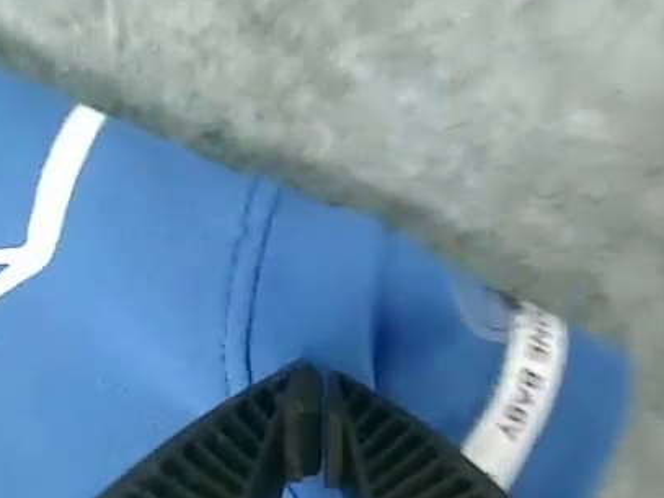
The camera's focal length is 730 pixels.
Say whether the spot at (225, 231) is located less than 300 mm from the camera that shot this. yes
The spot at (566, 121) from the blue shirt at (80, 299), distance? around 92 mm
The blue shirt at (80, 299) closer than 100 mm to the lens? no
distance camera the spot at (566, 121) around 133 mm
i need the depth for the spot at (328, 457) around 116 mm
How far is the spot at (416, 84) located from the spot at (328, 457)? around 66 mm
